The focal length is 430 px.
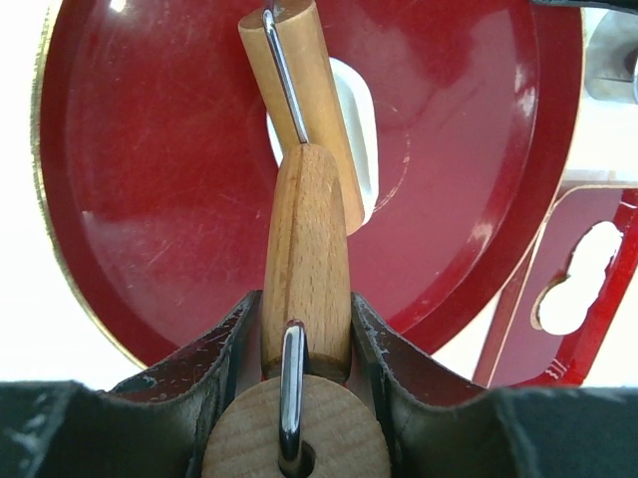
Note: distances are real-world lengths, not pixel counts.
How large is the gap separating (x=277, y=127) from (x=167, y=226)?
0.075 m

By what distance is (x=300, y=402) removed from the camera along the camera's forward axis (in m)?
0.072

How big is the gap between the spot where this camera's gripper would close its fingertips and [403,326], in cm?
18.0

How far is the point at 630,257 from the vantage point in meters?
0.413

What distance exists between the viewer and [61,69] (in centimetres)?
15.4

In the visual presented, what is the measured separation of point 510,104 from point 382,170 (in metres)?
0.103

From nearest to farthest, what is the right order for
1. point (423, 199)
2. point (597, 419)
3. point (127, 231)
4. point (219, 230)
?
point (597, 419) < point (127, 231) < point (219, 230) < point (423, 199)

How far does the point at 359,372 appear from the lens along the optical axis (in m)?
0.081

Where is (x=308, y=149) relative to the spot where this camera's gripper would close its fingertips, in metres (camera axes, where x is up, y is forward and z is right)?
(0.056, 0.017, 0.001)

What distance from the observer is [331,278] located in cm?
12.8

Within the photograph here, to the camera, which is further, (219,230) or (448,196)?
(448,196)

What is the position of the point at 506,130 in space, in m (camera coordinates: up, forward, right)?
(0.071, 0.285, 0.124)

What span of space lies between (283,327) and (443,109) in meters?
0.193

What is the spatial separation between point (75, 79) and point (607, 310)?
1.601 ft

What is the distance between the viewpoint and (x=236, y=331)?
0.352 feet

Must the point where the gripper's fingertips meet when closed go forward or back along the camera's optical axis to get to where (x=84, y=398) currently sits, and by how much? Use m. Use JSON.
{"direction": "back", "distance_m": 0.115}

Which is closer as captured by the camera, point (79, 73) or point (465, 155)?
point (79, 73)

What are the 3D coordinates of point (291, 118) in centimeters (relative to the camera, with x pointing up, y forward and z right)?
(4.7, 16.7, -1.1)

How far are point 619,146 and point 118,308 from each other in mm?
393

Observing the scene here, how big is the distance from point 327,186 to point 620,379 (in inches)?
23.91

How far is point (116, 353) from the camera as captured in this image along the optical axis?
0.222 meters

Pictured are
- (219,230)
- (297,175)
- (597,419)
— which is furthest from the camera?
(219,230)

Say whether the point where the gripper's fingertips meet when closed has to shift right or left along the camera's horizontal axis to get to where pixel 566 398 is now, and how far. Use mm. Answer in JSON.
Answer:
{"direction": "right", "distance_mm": 25}

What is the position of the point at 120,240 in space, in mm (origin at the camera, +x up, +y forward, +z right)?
(-1, 196, -91)

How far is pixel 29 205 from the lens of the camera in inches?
6.97

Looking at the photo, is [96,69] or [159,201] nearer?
[96,69]

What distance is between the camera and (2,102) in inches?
6.30
